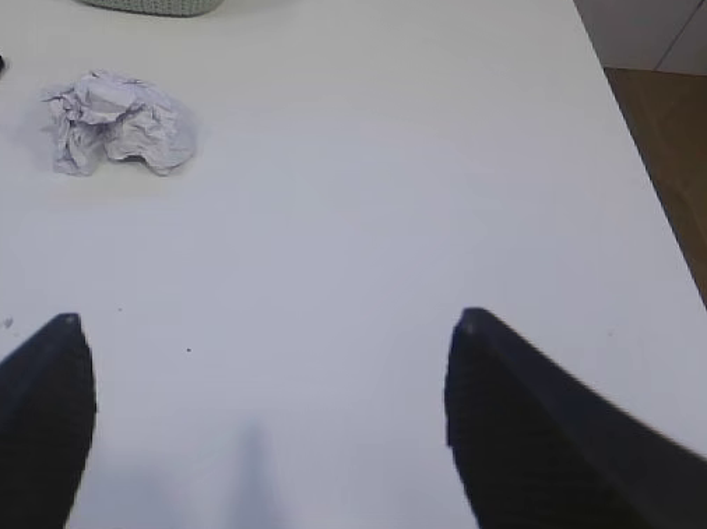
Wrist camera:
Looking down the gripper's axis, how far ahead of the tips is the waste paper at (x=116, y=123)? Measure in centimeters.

29.4 centimeters forward.

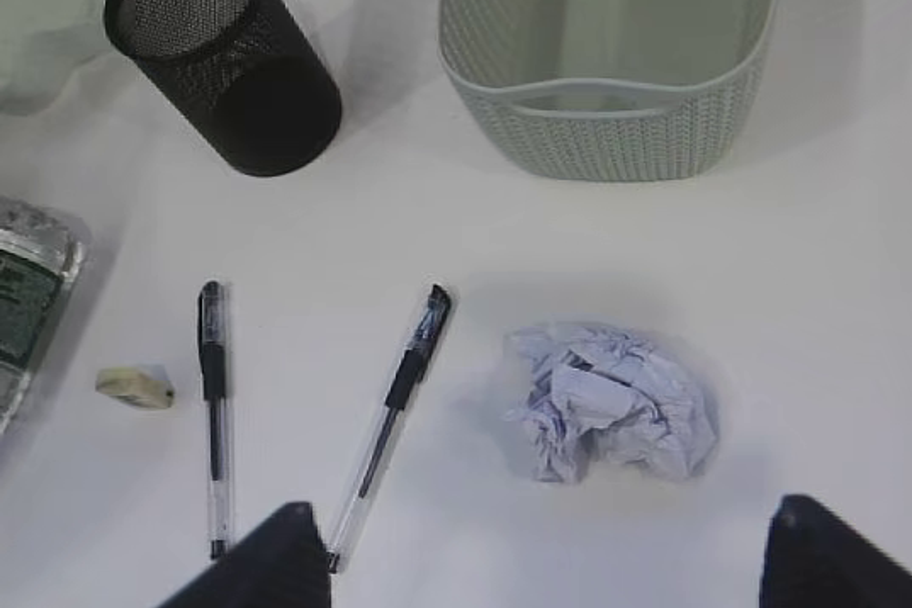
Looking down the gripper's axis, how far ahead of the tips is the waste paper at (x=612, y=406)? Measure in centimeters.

21.1 centimeters forward.

